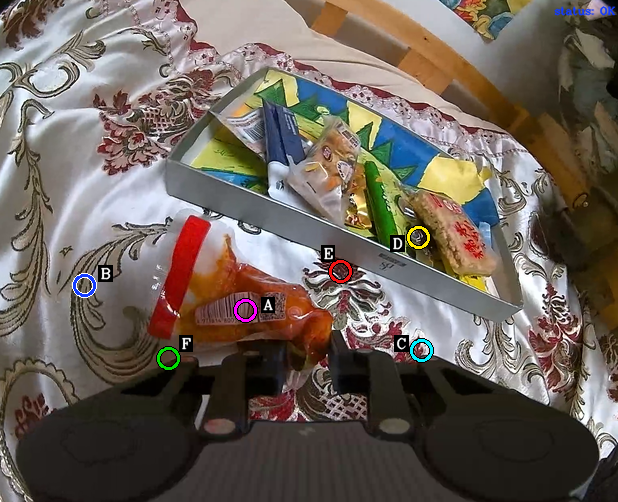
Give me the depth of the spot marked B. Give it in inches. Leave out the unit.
5.4
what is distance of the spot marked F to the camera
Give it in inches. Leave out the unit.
5.6
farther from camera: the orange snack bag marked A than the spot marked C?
No
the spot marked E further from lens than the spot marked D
No
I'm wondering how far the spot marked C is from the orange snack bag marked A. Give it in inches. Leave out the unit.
6.3
